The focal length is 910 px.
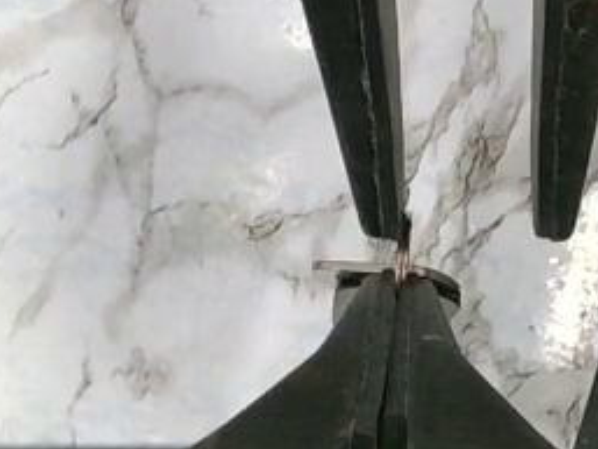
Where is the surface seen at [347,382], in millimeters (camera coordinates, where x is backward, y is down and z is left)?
(-100, 17, -6)

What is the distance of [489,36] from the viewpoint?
0.324 m

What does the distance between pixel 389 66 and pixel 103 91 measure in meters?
0.222

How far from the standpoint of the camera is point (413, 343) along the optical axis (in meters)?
0.112

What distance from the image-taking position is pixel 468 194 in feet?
1.028

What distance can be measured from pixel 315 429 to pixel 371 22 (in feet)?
0.159

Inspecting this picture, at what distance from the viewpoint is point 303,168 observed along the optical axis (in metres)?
0.317

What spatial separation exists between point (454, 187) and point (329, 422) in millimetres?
233

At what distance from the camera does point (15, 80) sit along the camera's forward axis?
325mm

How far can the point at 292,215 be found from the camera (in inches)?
12.35

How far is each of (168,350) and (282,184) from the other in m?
0.066

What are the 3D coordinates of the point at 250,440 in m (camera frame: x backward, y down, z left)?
(-0.085, 0.019, 0.004)

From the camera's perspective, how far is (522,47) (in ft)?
1.059

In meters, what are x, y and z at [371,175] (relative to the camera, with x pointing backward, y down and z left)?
(-0.123, -0.007, -0.010)

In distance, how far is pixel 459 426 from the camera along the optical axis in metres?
0.086

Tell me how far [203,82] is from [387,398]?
0.791ft

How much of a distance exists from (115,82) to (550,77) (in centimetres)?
23.6

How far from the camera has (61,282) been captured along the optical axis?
0.312 meters
